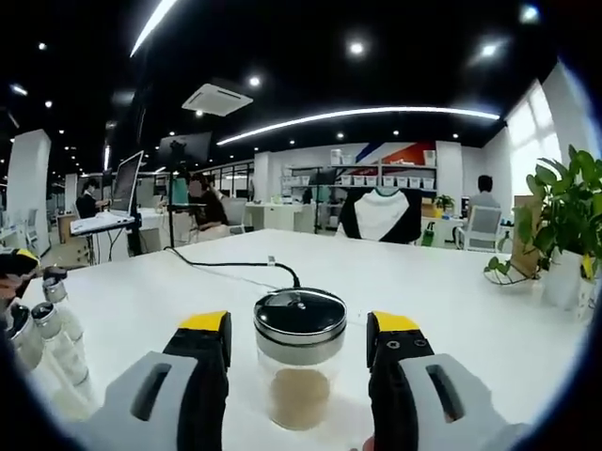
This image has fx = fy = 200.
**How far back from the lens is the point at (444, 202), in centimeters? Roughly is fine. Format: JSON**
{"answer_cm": 223}

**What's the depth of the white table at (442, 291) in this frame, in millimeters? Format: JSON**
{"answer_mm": 330}

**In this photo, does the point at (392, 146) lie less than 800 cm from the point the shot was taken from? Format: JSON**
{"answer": true}

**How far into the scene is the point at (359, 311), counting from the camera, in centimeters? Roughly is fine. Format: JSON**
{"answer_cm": 30}

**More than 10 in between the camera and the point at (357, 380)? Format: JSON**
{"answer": false}

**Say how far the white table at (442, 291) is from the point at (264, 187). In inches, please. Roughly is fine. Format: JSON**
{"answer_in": 209}

